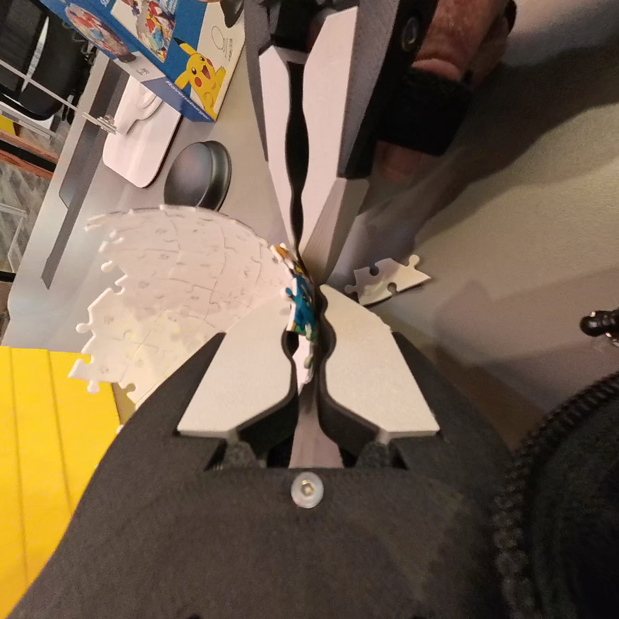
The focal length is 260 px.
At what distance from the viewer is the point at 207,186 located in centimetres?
22.9

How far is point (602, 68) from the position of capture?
0.115m

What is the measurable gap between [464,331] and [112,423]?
0.327 meters

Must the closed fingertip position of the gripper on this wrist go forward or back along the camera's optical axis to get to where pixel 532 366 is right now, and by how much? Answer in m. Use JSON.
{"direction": "back", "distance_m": 0.028}

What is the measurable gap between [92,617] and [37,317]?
0.591m

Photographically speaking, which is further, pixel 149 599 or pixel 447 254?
pixel 447 254

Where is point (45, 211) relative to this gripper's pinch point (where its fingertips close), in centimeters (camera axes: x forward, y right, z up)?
(34.4, -49.5, 17.4)

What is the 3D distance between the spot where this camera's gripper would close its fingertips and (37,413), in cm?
26.8

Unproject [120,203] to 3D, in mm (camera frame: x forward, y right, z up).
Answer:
(337, -245, 137)

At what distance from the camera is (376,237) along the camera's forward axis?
0.519ft

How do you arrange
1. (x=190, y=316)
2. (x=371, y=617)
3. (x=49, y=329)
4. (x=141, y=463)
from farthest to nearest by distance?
(x=49, y=329), (x=190, y=316), (x=141, y=463), (x=371, y=617)

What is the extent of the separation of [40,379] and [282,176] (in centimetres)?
29.6

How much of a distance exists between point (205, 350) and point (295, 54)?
0.119 metres

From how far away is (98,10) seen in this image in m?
0.170

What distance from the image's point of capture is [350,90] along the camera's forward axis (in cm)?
7.8

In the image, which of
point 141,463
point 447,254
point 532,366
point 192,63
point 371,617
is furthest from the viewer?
point 192,63

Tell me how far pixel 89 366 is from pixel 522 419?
0.693 feet

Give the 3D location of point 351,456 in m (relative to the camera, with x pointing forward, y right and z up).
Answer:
(0.148, 0.024, -0.084)

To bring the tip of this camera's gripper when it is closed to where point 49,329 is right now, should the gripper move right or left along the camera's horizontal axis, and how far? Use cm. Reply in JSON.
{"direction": "left", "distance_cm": 40.7}

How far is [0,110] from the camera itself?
2.493 metres

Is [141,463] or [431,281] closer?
[141,463]

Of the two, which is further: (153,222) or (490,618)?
(153,222)

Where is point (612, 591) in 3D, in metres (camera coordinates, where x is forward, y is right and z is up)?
(0.042, 0.049, -0.046)

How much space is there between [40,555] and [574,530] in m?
0.295

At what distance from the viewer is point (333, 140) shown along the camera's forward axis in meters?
0.089

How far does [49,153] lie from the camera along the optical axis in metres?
1.964

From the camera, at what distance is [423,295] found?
0.462 feet
